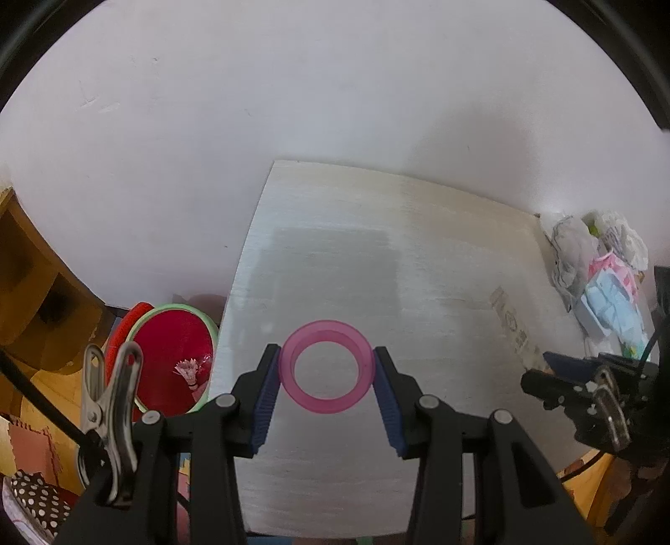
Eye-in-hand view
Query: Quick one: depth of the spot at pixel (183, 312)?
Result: 46.2 cm
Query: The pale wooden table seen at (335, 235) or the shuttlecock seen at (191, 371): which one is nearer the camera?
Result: the pale wooden table
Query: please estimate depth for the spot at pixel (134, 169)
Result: 30.5 cm
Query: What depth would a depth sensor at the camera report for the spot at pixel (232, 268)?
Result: 51.2 cm
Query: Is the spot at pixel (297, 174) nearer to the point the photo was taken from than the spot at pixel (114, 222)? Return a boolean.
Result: true
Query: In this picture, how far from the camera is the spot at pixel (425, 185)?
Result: 31.5 cm
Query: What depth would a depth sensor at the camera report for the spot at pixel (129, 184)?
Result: 32.8 cm
